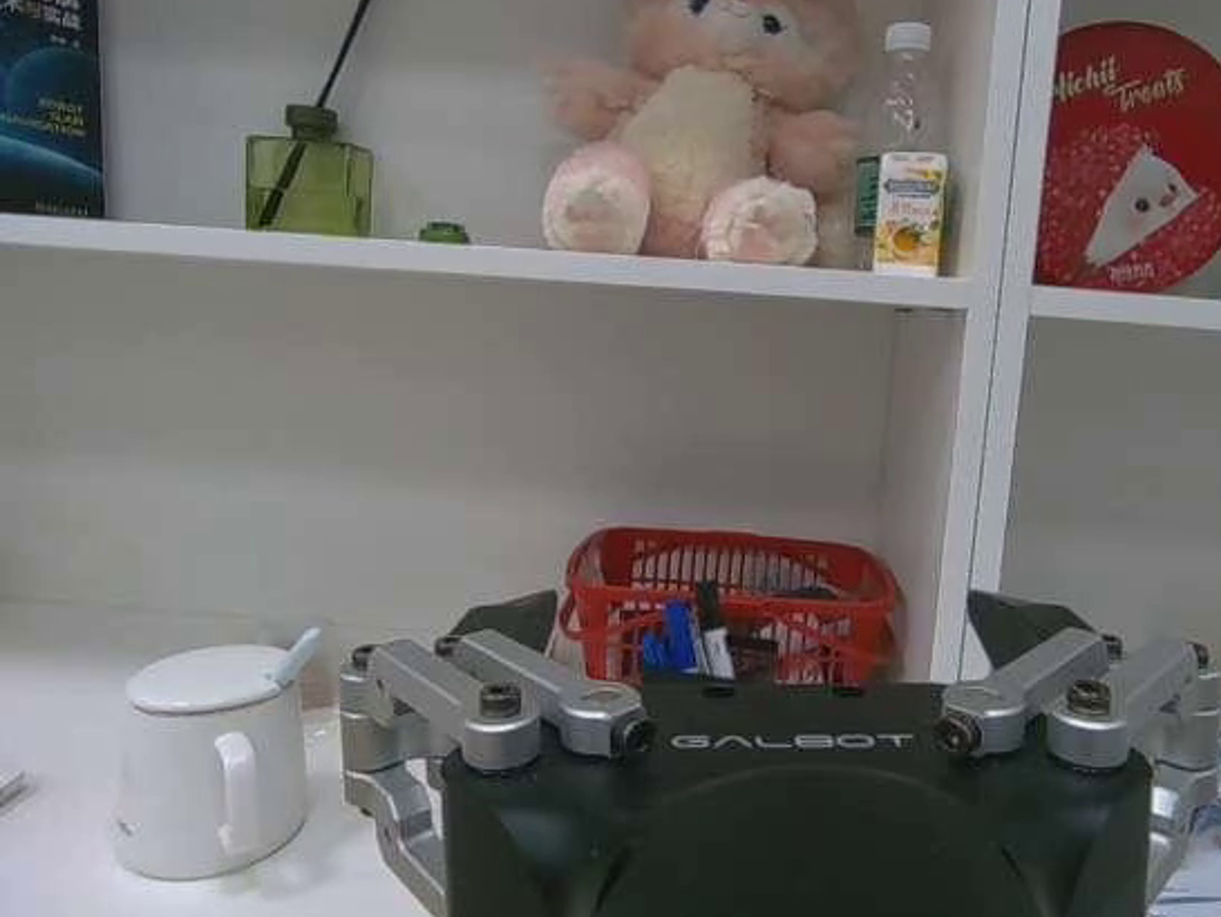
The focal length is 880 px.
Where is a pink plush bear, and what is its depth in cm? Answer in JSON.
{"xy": [712, 153], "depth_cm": 63.3}
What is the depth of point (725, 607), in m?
0.59
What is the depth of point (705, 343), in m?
0.78
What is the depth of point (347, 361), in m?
0.78
